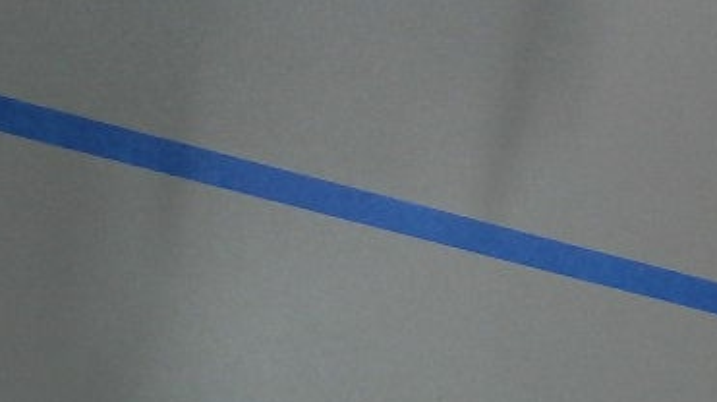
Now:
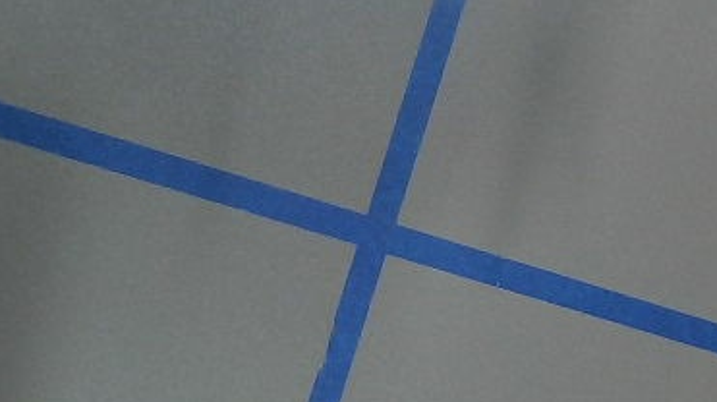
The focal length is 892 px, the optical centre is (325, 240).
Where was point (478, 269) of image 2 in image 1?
out of view
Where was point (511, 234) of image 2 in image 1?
out of view
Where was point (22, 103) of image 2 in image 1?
[544, 236]
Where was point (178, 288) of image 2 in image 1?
[682, 400]
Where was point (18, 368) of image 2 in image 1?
out of view
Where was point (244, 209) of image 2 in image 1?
out of view
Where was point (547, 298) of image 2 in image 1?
out of view
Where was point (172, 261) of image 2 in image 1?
[677, 375]
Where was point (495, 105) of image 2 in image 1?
out of view
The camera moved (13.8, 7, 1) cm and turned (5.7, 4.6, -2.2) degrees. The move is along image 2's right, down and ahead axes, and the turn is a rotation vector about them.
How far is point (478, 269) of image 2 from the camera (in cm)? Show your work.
Same point in image 1: out of view, so can't triangulate
Estimated depth ≈ 30.1 cm
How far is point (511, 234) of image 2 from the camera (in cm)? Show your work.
Same point in image 1: out of view, so can't triangulate
Estimated depth ≈ 30.3 cm
